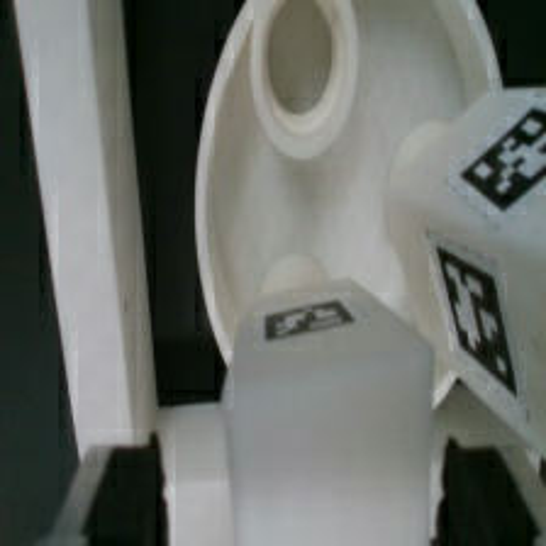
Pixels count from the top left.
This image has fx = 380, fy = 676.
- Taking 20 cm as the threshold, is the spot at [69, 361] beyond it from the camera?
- No
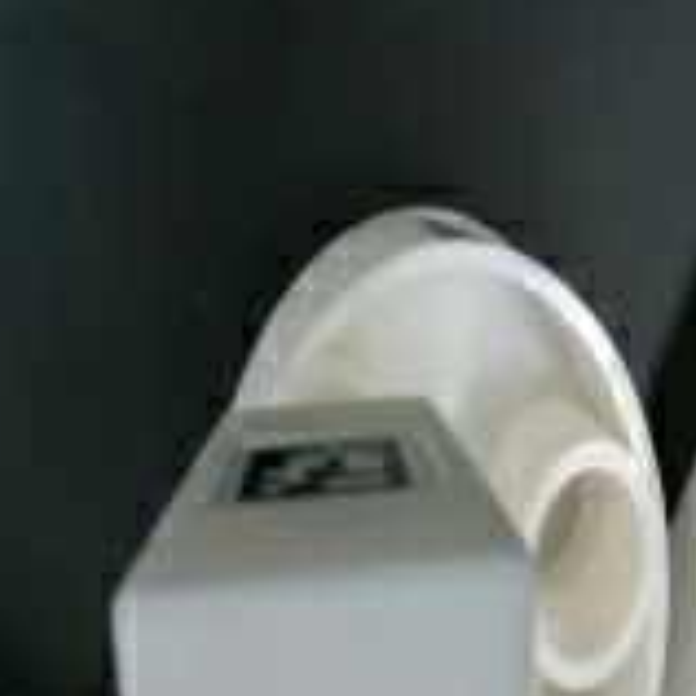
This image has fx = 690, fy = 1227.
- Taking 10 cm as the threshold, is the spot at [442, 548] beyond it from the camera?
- No
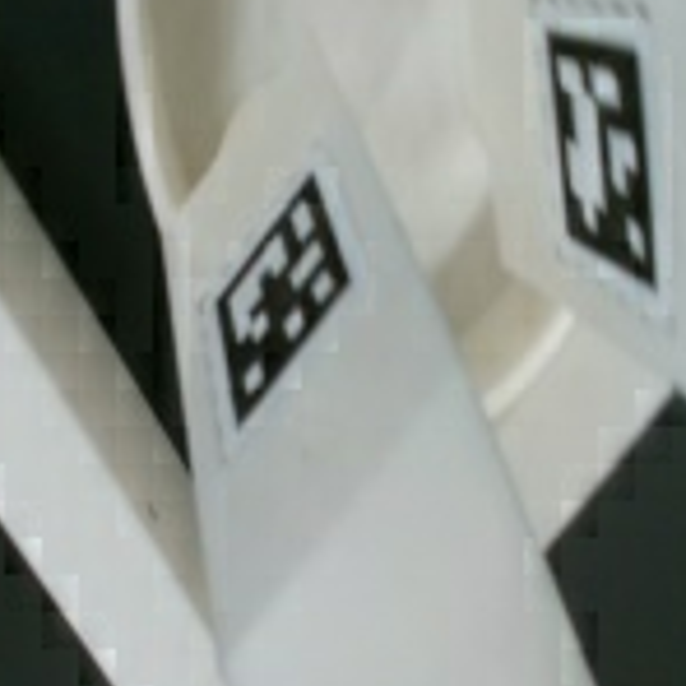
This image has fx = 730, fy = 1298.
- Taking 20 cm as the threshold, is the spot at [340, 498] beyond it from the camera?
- No
